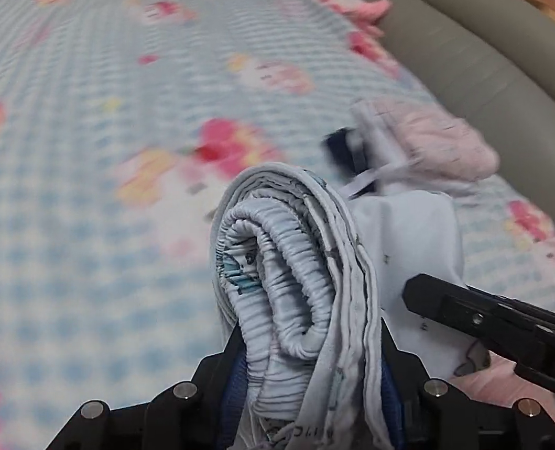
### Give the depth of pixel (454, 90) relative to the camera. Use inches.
Approx. 27.0 in.

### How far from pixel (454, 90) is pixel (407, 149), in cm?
Approx. 51.0 cm.

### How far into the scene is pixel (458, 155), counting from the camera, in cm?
Approx. 37.7 cm.

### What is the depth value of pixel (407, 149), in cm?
Approx. 35.5 cm.

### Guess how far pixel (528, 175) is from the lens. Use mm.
Approx. 572 mm.

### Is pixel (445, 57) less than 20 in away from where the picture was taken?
No.

